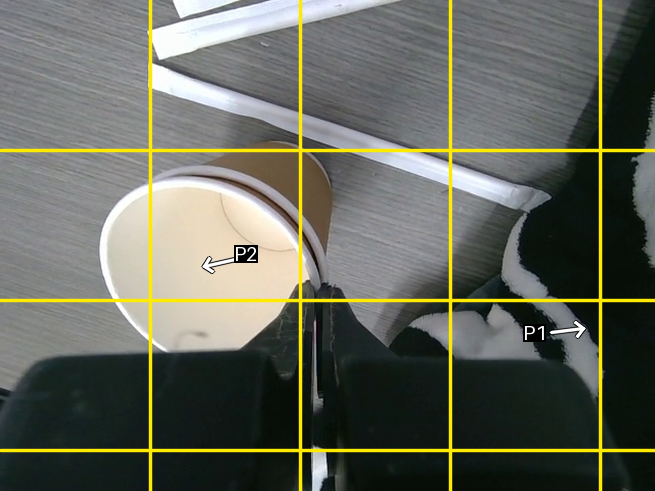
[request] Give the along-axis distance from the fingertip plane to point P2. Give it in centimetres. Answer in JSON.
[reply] {"result_cm": 3.0}
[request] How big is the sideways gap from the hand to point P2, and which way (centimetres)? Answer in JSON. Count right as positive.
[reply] {"right_cm": -5.6}
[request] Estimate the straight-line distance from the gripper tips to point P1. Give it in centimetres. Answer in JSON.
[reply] {"result_cm": 11.5}
